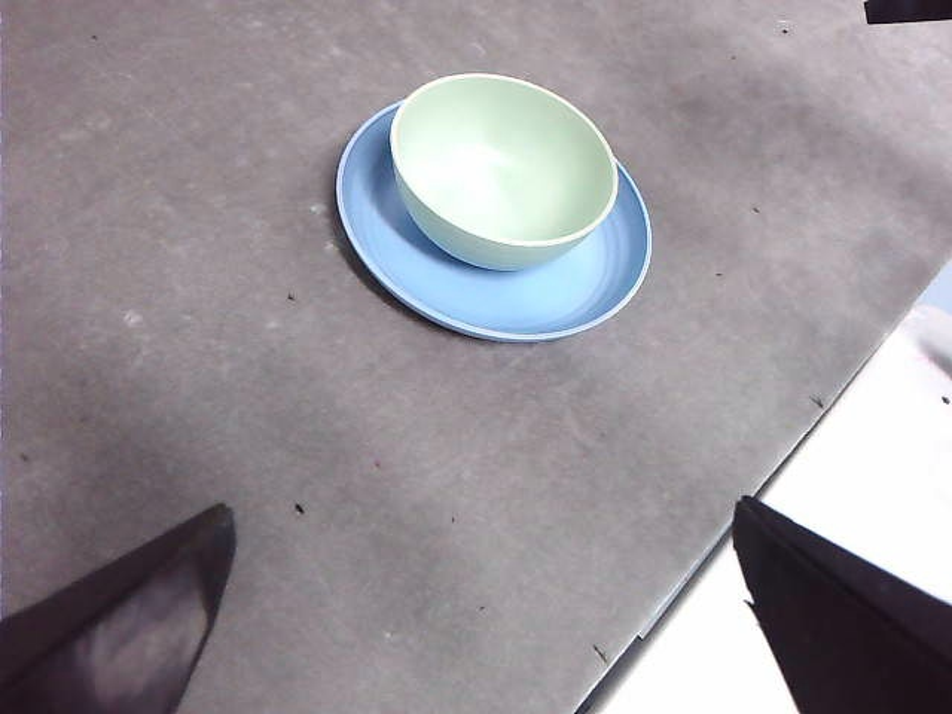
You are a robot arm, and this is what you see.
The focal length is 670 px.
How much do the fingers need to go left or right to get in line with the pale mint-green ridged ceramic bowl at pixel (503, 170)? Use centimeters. 1.0 centimetres to the right
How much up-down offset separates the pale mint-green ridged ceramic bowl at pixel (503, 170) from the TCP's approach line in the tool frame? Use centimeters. 3.0 centimetres up
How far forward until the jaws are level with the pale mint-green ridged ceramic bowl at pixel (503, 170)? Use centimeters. ~37.1 centimetres
